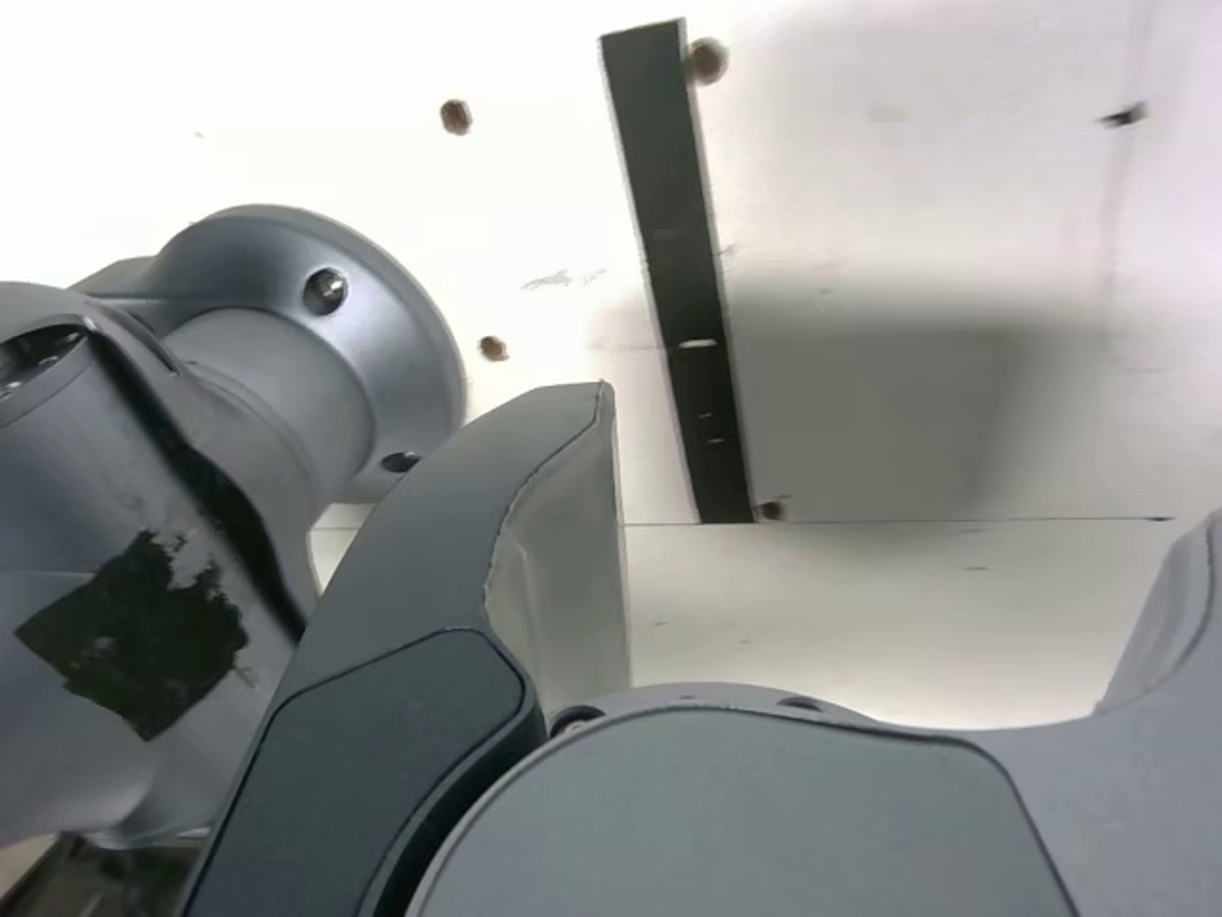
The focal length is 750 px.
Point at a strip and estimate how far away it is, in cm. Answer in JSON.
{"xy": [680, 285], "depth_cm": 20.3}
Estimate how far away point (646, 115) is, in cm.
17.9
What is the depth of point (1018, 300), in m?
0.187
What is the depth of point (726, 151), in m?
0.180
